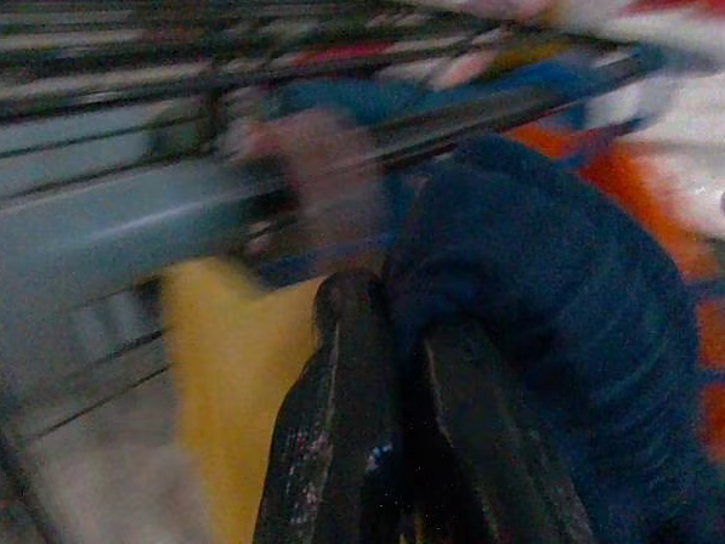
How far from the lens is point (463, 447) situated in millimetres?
59

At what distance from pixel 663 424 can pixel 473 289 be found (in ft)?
0.15

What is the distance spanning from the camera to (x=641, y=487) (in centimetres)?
9.1

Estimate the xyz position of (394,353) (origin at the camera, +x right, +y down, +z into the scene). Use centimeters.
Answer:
(0.4, 1.2, 7.1)

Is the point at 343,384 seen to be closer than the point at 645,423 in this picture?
Yes

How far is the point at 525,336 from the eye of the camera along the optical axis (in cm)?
7.9

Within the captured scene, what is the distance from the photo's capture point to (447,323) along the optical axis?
0.07 m

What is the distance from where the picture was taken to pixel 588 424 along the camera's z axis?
8.6 centimetres

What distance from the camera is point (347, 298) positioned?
0.08m

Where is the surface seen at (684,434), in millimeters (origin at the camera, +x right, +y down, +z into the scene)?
(59, 30, 91)

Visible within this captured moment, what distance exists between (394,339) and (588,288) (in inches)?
1.29

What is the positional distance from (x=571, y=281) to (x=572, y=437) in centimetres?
2.9

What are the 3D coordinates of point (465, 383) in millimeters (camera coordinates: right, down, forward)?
(13, 14, 64)

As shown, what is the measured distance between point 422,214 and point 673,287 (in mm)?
44

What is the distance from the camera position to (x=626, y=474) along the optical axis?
0.293 feet

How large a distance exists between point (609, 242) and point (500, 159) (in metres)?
0.02

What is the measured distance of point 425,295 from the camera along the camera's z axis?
0.252 ft

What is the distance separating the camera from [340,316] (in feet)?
0.24

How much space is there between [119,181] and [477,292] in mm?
82
